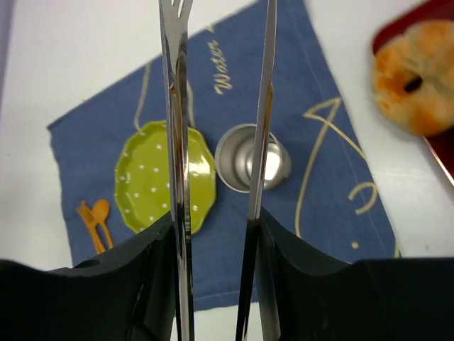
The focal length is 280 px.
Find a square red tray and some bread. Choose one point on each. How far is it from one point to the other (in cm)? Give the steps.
Square red tray: at (440, 145), depth ≈ 29.2 cm
Bread: at (413, 67), depth ≈ 27.7 cm
Offset across the image ≈ 8.6 cm
Depth offset = 29.2 − 27.7 = 1.5 cm
Total distance = √(offset across the image² + depth offset²) = √(8.6² + 1.5²) = 8.7 cm
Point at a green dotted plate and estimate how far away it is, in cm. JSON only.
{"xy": [142, 192], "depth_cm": 46.7}
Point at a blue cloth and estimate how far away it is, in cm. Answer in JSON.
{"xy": [90, 135], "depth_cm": 53.4}
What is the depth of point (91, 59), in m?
0.558
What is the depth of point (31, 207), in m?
0.606
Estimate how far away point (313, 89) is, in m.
0.361
